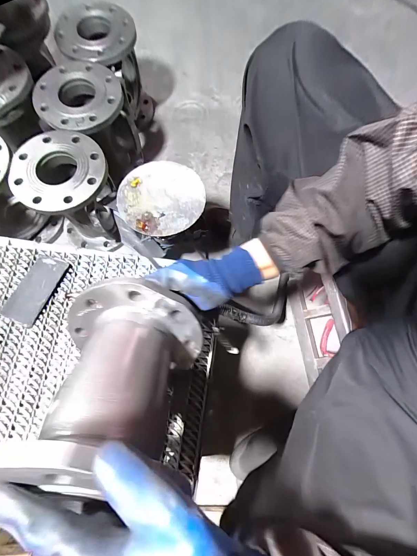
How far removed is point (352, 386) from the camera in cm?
31.7

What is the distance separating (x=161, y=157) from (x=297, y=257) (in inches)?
26.61

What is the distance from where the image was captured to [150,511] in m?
0.143

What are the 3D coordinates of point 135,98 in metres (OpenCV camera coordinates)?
(-0.232, -0.570, 0.866)

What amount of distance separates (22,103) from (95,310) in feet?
1.797

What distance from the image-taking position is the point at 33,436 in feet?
1.362

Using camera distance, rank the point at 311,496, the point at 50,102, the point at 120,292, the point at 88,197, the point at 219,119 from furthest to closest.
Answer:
the point at 219,119 > the point at 50,102 > the point at 88,197 > the point at 120,292 > the point at 311,496

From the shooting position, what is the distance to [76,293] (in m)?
0.483

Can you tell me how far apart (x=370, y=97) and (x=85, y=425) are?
0.497 meters

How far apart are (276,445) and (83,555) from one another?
50.6 centimetres

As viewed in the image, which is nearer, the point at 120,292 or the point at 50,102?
the point at 120,292

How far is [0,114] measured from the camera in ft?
1.889

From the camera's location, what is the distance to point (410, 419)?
0.877 feet

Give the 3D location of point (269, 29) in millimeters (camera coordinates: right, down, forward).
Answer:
(324, -1298, 1428)

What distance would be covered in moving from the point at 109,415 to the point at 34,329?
0.337 metres

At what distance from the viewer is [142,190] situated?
51.3cm

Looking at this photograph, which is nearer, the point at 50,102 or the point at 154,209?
the point at 154,209

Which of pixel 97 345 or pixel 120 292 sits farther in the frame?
pixel 120 292

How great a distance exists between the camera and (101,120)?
23.32 inches

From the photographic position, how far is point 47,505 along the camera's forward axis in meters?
0.163

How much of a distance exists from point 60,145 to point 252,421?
0.737 meters

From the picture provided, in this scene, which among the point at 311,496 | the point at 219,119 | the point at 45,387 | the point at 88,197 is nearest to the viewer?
the point at 311,496

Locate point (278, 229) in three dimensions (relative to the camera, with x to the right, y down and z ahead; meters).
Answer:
(0.083, -0.056, 0.306)
